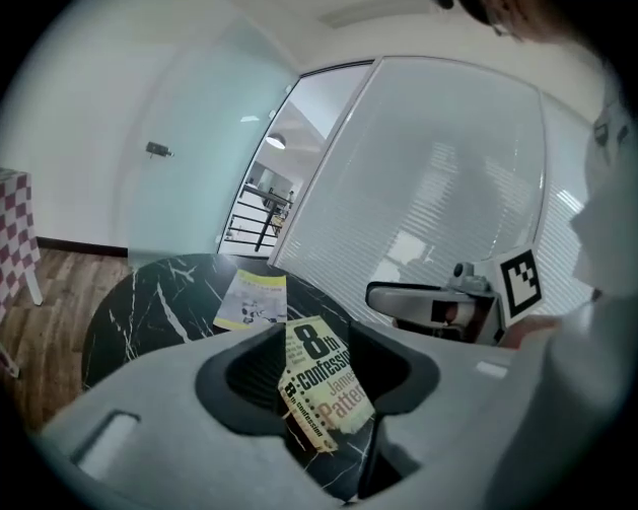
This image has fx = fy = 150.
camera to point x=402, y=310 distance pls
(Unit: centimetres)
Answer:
It's roughly 14.2 cm from the lens.
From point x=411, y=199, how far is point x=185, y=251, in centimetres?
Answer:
It comes to 197.3 cm.
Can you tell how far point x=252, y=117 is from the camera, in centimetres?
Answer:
Depth: 105.7 cm.
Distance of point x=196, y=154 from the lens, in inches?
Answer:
Point x=196, y=154 sits about 36.2 in away.
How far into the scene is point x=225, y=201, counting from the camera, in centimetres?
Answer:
Around 138.8 cm.
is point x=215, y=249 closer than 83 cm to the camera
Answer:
no
